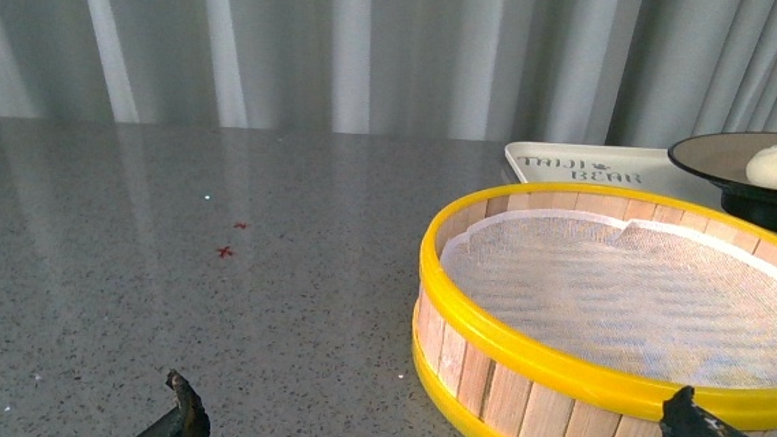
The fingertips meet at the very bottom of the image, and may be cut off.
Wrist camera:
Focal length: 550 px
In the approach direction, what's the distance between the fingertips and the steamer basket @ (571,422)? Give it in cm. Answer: About 8.6 cm
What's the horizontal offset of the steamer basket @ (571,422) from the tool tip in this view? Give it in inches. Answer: Right: 2.6 in
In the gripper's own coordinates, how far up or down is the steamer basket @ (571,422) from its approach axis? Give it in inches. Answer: Down: 3.2 in
